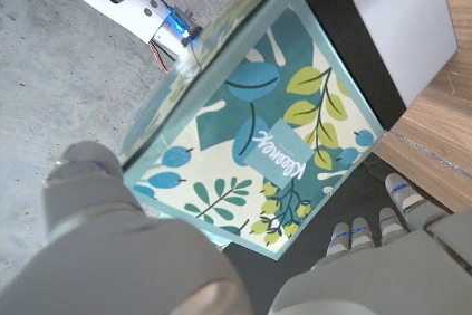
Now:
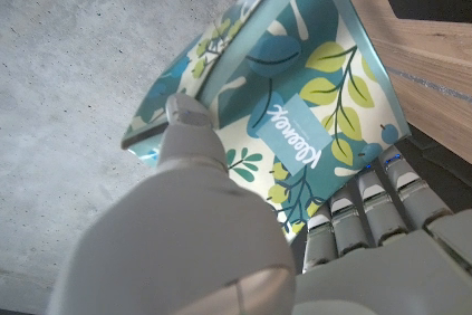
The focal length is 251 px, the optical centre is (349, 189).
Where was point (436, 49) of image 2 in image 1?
hidden
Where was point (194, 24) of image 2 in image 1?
[114, 50]
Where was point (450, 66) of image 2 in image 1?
hidden
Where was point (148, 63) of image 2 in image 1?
[60, 95]
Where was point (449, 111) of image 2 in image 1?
[383, 138]
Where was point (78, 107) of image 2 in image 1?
out of view
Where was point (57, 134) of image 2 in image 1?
out of view
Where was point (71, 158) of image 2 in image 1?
out of view
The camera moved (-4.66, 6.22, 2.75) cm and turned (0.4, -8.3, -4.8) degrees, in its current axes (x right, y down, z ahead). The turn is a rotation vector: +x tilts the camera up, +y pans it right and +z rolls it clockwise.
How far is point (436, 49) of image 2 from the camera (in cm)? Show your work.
Same point in image 1: hidden, so can't triangulate
Depth ≈ 42.7 cm
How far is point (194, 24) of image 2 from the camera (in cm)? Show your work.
Same point in image 1: (114, 50)
Lens distortion: small, but non-square pixels can throw off triangulation
Depth ≈ 77.0 cm
